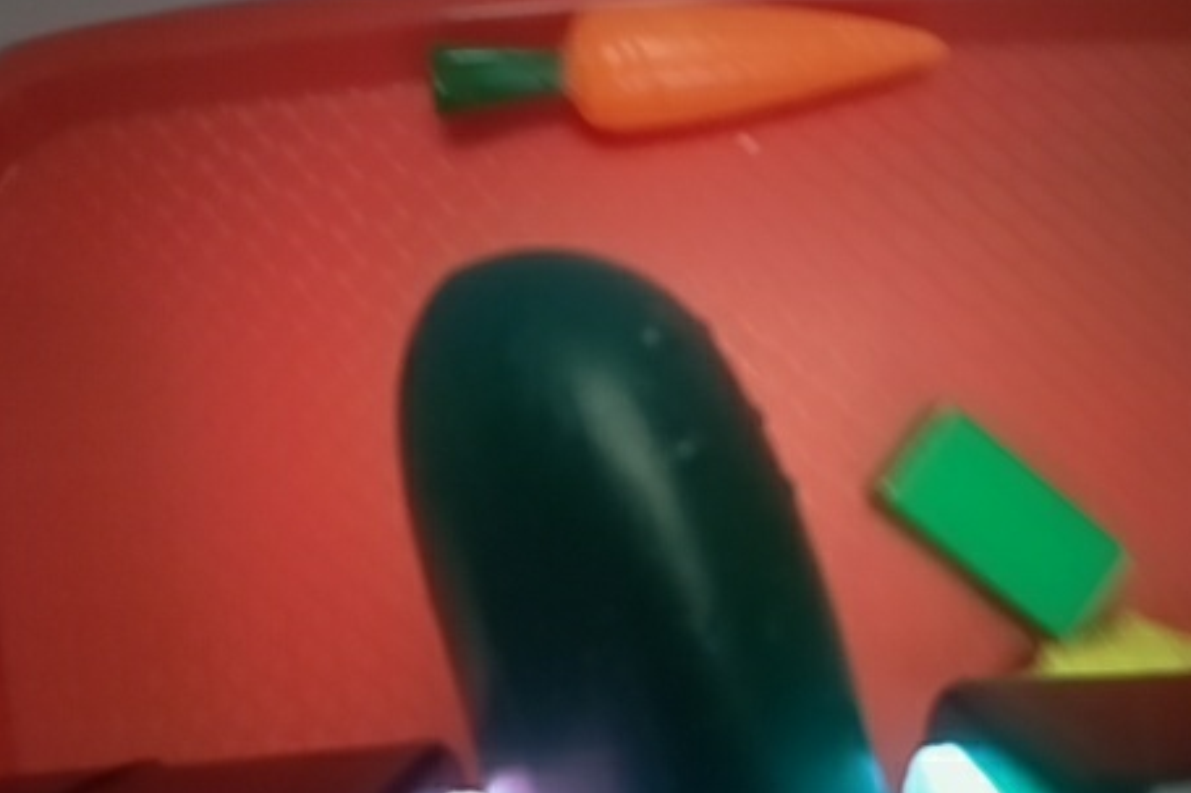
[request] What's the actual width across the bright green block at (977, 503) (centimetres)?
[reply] about 3.0 cm
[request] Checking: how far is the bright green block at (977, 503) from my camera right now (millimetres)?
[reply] about 208 mm
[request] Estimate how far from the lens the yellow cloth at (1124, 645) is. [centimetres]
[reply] about 20.8 cm
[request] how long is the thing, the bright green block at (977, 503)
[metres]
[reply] about 0.063 m
